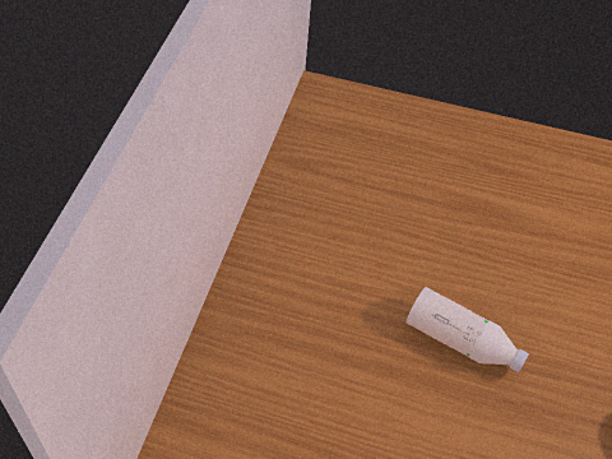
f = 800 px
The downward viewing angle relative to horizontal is 53 degrees.
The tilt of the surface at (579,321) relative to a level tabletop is 0 degrees.
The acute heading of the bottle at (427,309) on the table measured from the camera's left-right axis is 32 degrees.
